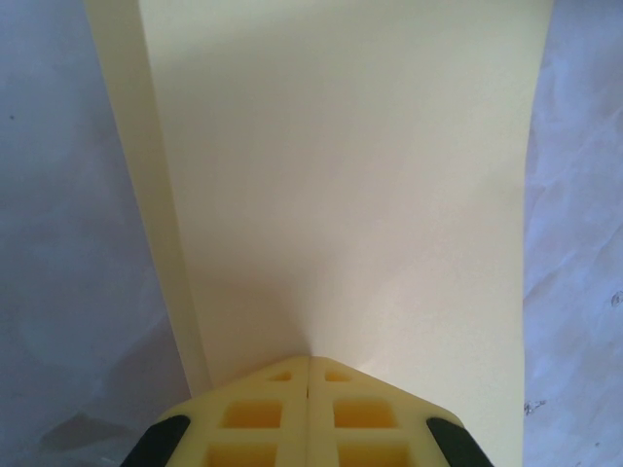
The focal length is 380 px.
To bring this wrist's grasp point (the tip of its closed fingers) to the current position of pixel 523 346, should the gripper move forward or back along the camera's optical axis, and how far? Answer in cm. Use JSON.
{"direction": "forward", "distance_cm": 3.2}

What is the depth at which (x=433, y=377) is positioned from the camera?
11.2 cm

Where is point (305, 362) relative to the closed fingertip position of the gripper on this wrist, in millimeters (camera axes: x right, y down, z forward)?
(-1, -6, -8)

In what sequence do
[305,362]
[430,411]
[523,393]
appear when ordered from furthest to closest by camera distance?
[523,393], [305,362], [430,411]

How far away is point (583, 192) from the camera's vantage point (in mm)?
118

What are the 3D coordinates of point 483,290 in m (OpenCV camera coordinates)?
(0.052, 0.016, 0.111)

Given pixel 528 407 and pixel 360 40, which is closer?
pixel 360 40

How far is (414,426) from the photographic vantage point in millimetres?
61

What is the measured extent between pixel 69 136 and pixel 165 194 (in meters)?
0.018

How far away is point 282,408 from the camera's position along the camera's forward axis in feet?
0.226

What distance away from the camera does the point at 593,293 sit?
13.4 cm

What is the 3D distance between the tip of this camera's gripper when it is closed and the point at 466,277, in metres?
0.052

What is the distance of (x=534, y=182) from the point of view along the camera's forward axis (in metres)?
0.109

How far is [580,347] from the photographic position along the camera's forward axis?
0.458 feet

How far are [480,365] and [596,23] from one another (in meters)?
0.102

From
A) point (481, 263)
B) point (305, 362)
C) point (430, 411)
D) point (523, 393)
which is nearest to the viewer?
point (430, 411)

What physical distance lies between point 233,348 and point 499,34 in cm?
9.7

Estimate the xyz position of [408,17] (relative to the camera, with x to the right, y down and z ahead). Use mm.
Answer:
(22, -47, 81)

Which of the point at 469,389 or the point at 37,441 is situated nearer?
the point at 37,441

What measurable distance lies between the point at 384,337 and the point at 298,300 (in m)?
0.029

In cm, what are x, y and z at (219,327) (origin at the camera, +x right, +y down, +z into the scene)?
(-1.8, 1.9, 8.2)

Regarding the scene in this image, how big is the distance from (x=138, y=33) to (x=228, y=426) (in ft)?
0.229

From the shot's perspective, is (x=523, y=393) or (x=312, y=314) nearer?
(x=312, y=314)

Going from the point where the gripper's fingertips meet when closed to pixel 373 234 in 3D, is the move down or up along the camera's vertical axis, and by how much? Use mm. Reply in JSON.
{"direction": "up", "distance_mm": 35}

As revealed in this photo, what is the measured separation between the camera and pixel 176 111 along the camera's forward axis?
0.225ft

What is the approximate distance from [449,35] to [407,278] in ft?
0.192

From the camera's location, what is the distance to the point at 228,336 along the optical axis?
0.273ft
